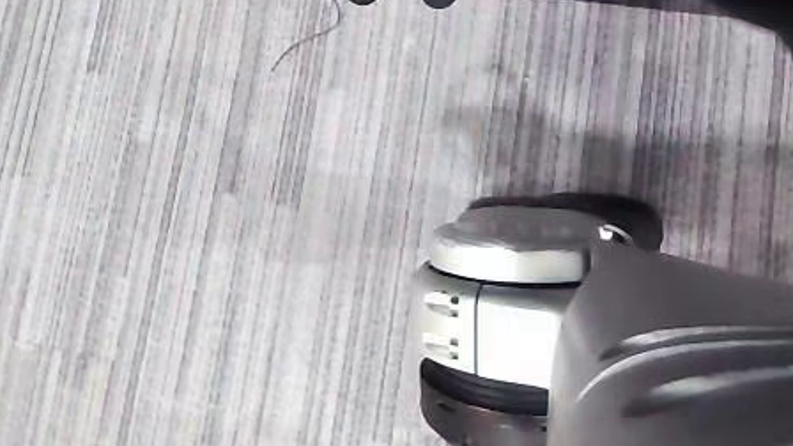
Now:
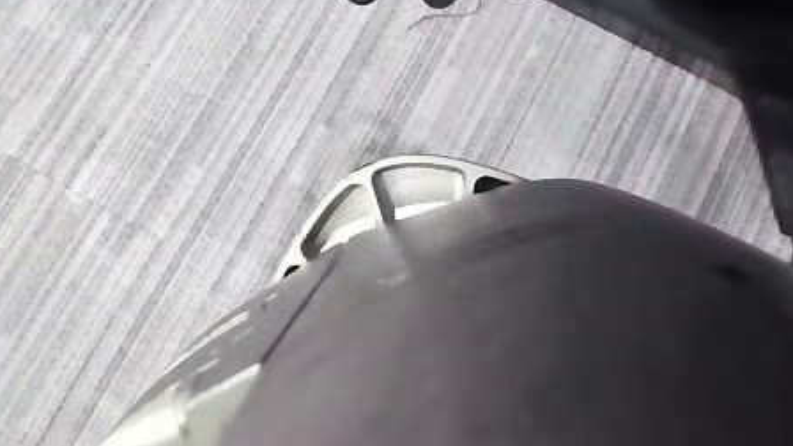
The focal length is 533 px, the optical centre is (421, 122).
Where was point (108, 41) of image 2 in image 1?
[5, 186]
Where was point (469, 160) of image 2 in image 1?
[382, 175]
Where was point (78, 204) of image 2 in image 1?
[30, 351]
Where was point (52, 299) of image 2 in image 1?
out of view
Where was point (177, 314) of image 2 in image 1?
[152, 428]
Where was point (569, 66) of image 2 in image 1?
[449, 42]
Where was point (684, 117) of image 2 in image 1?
[587, 49]
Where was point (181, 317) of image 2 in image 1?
[156, 430]
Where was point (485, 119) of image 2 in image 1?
[383, 129]
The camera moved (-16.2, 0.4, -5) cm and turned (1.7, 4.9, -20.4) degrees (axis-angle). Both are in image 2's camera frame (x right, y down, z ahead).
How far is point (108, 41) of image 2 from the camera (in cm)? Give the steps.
Same point in image 1: (5, 186)
Lens distortion: small
Without the rotation = (5, 186) rotated by (-1.7, -4.9, 20.4) degrees = (-72, 38)
Shift in x = -72 - 108 = -180 px
Pixels from centre = -72 - 421 = -493 px
Depth = (focal length * move right - pixels from centre * move ahead) / shift = (533 * (-16.2) - (-493) * (-5)) / (-180) = (-8634.6 - 2465) / (-180) = -11099.6 / (-180) = 61.7 cm
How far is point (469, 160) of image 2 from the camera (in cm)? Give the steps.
Same point in image 1: (382, 175)
Lens distortion: small
Without the rotation = (382, 175) rotated by (-1.7, -4.9, 20.4) degrees = (317, 166)
Shift in x = 317 - 469 = -152 px
Pixels from centre = 317 - 421 = -104 px
Depth = (focal length * move right - pixels from centre * move ahead) / shift = (533 * (-16.2) - (-104) * (-5)) / (-152) = (-8634.6 - 520) / (-152) = -9154.6 / (-152) = 60.2 cm
